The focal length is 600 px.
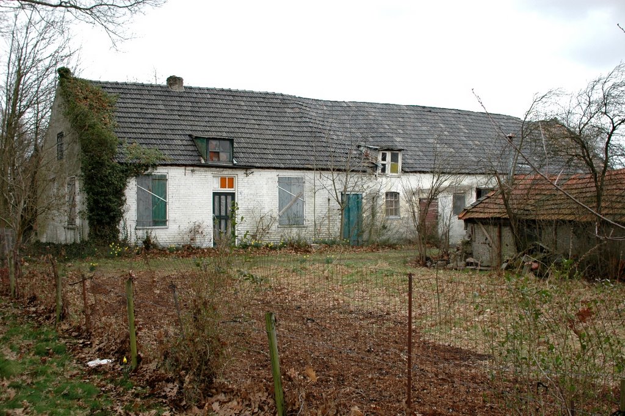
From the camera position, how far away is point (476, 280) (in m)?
14.1

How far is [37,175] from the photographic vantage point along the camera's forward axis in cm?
1578

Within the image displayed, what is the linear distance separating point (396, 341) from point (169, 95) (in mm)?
19566

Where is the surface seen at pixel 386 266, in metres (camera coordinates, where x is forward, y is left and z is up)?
(17.91, -2.23, -1.74)

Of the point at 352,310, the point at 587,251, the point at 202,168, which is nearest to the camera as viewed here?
the point at 352,310

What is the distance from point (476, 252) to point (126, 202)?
12280 millimetres

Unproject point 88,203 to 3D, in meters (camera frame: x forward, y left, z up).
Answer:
(20.91, 7.85, 0.17)

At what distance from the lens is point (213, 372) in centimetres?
645

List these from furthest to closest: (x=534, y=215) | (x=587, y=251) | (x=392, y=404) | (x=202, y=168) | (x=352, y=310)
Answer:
1. (x=202, y=168)
2. (x=534, y=215)
3. (x=587, y=251)
4. (x=352, y=310)
5. (x=392, y=404)

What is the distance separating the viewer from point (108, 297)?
32.6 ft

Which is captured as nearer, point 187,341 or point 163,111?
point 187,341

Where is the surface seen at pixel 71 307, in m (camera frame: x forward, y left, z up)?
(10.91, 4.42, -1.82)

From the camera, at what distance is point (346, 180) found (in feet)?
79.5

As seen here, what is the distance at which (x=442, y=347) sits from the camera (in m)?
8.05

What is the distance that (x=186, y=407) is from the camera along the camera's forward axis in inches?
252

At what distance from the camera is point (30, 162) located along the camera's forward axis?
15.8 meters

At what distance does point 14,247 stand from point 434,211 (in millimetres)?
17832

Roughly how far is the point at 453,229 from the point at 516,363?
22209mm

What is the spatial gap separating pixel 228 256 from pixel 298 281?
5.75 metres

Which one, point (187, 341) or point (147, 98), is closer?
point (187, 341)

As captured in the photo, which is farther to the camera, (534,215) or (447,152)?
(447,152)

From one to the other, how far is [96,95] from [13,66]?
6.14m

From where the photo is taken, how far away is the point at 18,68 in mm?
16344
